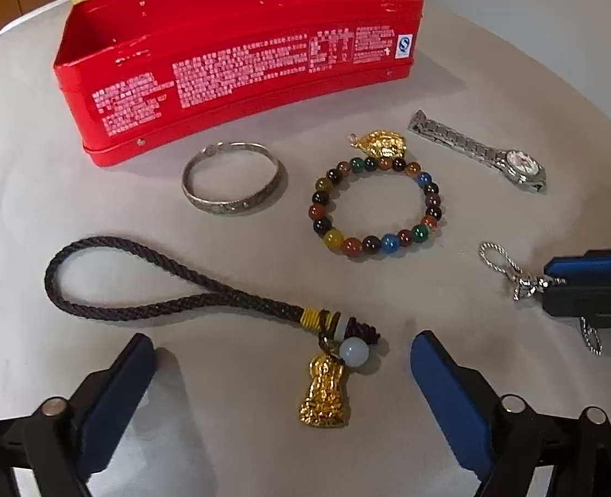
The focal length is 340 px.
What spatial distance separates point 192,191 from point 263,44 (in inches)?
3.56

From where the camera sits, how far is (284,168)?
0.166 m

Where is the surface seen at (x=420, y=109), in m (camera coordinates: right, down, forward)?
(0.078, -0.092, 0.203)

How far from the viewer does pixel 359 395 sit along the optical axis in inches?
4.16

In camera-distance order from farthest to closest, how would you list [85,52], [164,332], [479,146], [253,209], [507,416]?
[85,52], [479,146], [253,209], [164,332], [507,416]

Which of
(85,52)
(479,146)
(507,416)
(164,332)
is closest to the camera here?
(507,416)

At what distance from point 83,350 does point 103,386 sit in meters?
0.045

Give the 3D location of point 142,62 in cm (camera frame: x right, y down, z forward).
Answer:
(-7.8, -9.0, 13.1)

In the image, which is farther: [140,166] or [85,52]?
[85,52]

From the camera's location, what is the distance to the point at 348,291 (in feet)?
0.422

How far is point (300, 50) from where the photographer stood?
0.570ft

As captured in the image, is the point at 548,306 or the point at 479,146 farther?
the point at 479,146

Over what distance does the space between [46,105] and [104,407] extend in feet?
0.891

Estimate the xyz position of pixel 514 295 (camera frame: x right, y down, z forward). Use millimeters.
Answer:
(95, 21, 130)

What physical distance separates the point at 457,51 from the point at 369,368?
342mm

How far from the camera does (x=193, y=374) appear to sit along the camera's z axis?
106mm

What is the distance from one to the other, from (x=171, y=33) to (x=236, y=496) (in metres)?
0.192

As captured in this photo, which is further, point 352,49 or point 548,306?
point 352,49

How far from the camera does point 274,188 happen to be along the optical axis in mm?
156

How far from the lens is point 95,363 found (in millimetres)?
103

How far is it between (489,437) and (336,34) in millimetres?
210

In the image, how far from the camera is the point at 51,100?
8.22 inches

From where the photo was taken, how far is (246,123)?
18.7 cm
